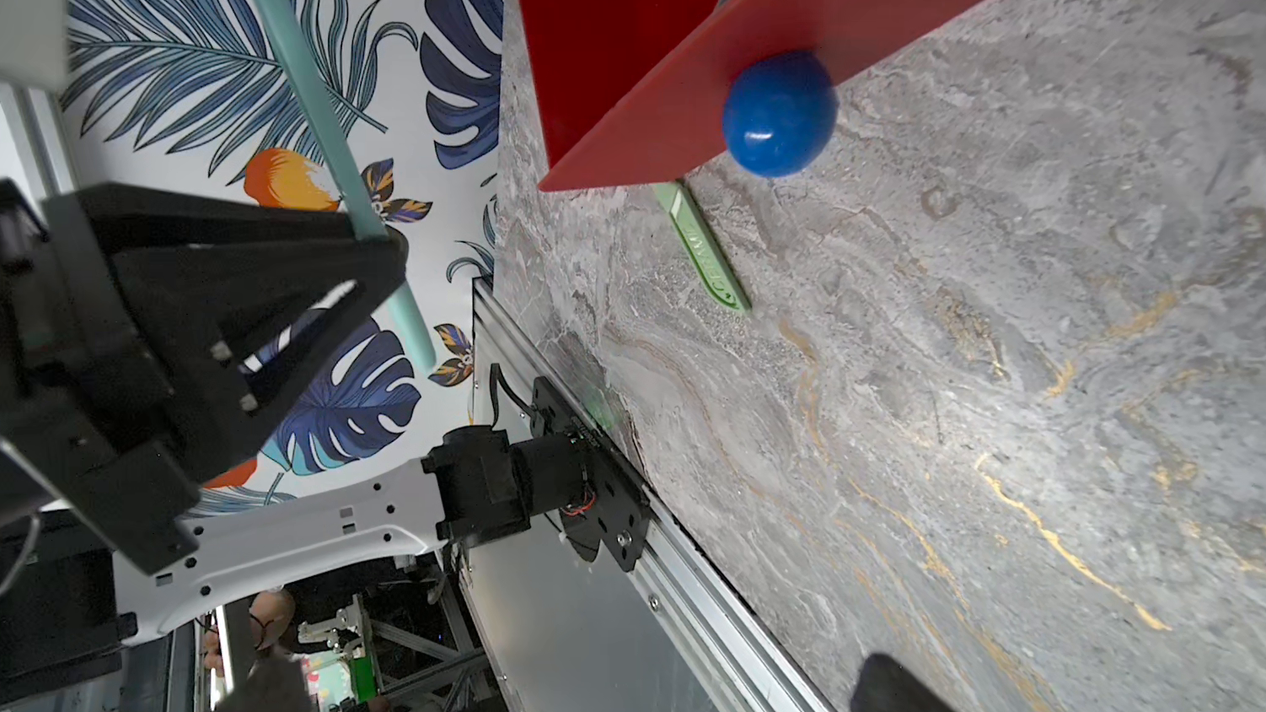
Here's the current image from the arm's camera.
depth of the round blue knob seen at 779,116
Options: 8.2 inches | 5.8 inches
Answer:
5.8 inches
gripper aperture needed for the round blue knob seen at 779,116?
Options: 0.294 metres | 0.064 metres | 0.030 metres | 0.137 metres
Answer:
0.030 metres
